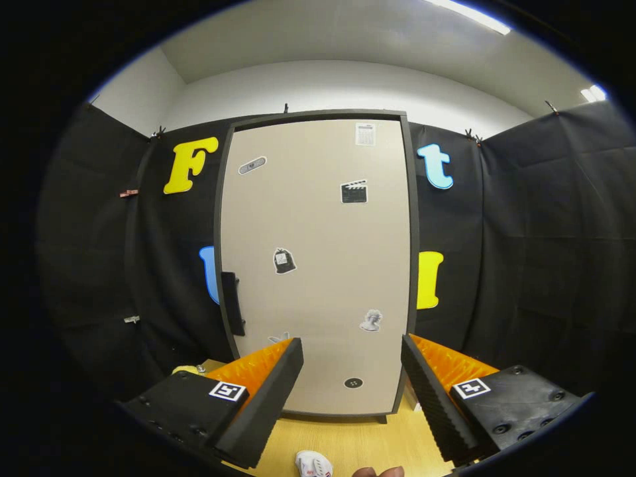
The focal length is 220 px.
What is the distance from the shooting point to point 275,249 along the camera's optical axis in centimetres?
36.4

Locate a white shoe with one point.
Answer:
(313, 463)

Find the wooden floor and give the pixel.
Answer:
(361, 440)

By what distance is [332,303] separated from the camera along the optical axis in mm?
349

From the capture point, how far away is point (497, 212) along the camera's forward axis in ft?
2.234

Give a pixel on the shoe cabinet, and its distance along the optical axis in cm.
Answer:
(318, 265), 35.2 cm

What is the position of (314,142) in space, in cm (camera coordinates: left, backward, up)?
(1.3, -35.6, 19.8)

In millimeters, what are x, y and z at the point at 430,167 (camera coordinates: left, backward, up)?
(-467, -796, 357)

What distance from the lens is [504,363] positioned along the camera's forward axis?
19.67 inches

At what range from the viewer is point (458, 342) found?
0.812 m

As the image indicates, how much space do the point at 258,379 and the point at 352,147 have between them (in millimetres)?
380

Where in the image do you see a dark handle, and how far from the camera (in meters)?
(232,304), 0.372 meters

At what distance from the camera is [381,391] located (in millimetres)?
350

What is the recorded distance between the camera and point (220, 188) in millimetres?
388

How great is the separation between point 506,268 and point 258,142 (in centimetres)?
97.0

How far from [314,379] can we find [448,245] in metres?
0.795

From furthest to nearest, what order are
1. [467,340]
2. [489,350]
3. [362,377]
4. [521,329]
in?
[467,340] → [489,350] → [521,329] → [362,377]

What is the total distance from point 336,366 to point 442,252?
72.0 cm

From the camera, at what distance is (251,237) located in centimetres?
37.2

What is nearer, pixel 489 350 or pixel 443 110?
pixel 489 350

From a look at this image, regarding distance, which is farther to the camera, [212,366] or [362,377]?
[212,366]
